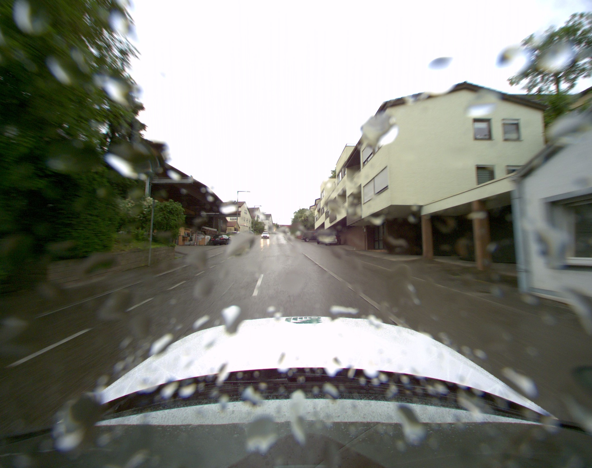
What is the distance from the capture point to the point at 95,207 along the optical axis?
23.1 ft

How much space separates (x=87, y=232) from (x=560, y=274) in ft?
39.2

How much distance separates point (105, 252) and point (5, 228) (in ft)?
10.6

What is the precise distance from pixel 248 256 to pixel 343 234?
16.5 m

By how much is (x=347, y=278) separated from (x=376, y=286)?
1305mm

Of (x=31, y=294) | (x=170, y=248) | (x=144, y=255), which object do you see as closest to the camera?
(x=31, y=294)

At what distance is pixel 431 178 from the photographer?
11.9 m

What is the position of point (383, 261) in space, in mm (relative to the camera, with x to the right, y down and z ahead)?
(4316, 1477, 11425)

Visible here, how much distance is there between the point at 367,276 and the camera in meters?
7.67

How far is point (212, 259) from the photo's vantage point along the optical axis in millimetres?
14683

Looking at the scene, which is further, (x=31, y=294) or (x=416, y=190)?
(x=416, y=190)

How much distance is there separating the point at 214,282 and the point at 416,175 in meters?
11.1

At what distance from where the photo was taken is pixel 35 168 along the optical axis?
20.2 ft

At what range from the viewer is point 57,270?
6.34 meters

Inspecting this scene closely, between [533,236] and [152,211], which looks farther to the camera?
[152,211]

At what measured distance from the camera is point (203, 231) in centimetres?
3436

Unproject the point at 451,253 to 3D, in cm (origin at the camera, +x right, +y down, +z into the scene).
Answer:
(854, 116, 1254)

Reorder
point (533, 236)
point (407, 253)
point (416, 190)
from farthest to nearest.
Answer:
point (407, 253)
point (416, 190)
point (533, 236)

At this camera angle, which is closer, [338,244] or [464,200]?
[464,200]

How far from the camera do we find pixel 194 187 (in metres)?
30.8

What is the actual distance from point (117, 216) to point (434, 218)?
1624 centimetres

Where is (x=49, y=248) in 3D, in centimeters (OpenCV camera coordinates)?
(-723, 46, 639)

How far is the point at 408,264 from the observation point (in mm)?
10167
